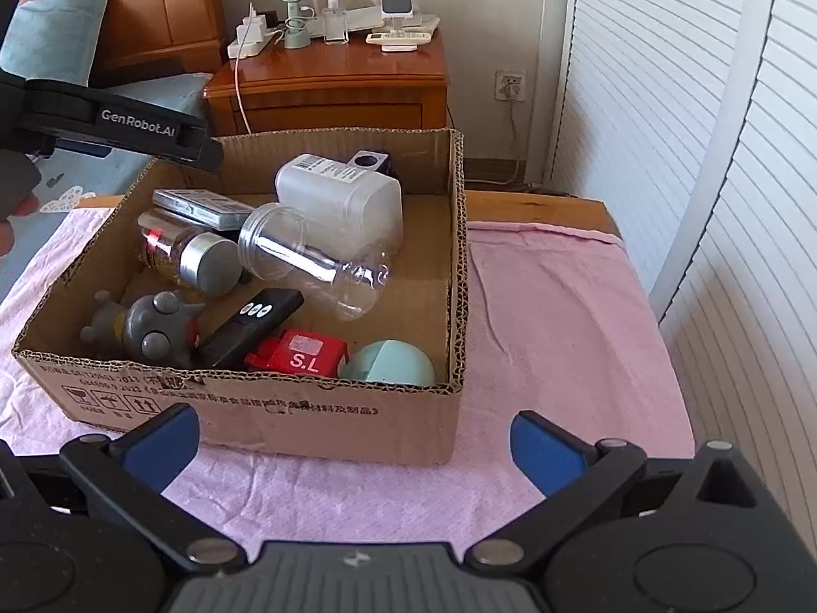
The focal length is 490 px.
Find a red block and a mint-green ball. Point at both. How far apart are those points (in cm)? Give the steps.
Red block: pixel (302, 357), depth ≈ 25.8 cm
Mint-green ball: pixel (393, 364), depth ≈ 25.6 cm
Difference in the image plane ≈ 4.9 cm
Depth difference = 25.8 - 25.6 = 0.2 cm
Straight-line distance = √(difference in the image plane² + depth difference²) = √(4.9² + 0.2²) = 4.9 cm
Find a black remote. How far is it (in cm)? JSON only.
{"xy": [253, 325], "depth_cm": 27.4}
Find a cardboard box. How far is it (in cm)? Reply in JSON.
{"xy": [269, 412], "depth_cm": 22.2}
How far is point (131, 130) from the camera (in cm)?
17.2
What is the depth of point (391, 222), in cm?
32.9
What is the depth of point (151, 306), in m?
0.276
